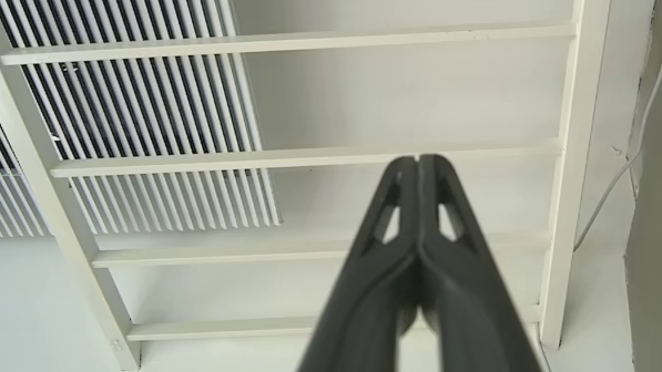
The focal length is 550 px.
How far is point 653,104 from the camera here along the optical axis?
845mm

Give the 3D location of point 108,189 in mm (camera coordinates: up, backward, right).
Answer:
(-4, -1029, -394)

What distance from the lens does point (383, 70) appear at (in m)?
1.02

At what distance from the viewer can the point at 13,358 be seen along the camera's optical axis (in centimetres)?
124.6

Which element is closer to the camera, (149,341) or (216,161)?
(216,161)

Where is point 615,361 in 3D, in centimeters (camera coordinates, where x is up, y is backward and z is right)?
(-34.7, -103.4, 55.8)

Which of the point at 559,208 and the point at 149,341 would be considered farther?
the point at 149,341

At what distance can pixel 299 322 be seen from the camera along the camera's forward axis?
1.11m

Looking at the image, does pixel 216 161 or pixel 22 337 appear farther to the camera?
pixel 22 337

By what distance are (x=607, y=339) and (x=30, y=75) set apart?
1.13 m

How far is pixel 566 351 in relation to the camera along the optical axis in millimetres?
1046

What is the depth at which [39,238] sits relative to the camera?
4.278ft

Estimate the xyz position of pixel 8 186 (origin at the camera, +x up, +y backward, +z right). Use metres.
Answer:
(0.002, -1.217, -0.669)

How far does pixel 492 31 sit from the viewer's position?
27.44 inches

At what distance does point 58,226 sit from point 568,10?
37.60 inches

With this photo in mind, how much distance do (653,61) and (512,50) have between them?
0.796ft

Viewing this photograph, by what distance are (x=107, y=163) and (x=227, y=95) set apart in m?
0.23

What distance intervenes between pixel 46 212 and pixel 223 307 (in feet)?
1.27

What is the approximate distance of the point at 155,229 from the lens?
3.546 feet

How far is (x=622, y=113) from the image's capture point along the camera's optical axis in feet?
3.23

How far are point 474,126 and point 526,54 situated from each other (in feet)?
0.59
